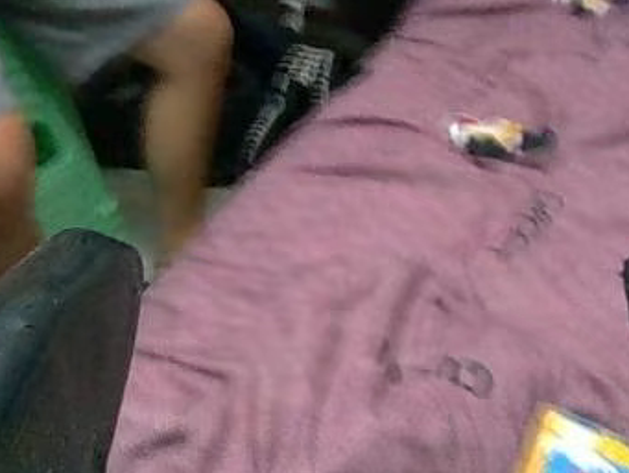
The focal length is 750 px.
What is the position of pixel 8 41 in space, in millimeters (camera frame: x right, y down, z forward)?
(-415, -264, 1026)

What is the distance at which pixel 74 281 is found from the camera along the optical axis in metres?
0.081

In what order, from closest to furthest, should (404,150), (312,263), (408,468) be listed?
(408,468) < (312,263) < (404,150)

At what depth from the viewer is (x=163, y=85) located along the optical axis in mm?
1111

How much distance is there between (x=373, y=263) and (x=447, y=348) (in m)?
0.153

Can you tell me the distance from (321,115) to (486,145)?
0.224 metres

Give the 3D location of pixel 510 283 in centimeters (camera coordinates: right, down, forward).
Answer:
(16.7, 4.0, 64.4)

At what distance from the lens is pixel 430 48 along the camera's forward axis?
1086 millimetres

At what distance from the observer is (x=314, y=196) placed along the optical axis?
2.557 feet

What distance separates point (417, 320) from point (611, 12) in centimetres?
82.6

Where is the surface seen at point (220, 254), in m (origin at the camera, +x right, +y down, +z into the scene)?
(-0.087, 0.016, 0.706)

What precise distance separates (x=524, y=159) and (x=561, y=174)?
4.5cm

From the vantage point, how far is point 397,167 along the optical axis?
0.812 metres

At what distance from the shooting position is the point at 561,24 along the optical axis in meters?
1.127

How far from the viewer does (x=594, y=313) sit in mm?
611

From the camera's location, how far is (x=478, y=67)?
1.031 m

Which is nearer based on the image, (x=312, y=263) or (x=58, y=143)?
(x=312, y=263)

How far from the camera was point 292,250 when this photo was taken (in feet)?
2.292

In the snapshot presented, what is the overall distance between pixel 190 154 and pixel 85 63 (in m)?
0.201

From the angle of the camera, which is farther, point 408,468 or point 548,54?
point 548,54

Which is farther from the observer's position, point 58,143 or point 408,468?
point 58,143

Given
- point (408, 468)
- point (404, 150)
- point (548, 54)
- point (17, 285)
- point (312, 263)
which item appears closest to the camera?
point (17, 285)

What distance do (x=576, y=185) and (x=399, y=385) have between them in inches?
14.40
